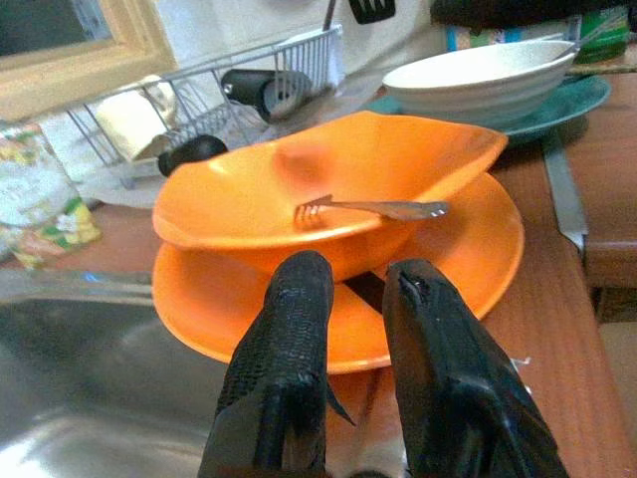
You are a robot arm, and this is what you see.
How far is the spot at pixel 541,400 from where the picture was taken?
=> 14.9 centimetres.
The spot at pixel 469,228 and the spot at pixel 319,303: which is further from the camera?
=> The spot at pixel 469,228.
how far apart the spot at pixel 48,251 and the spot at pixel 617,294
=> 46.0 centimetres.
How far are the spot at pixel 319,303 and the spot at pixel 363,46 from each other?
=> 75.5 centimetres.
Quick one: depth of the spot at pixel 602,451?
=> 13.0 centimetres.
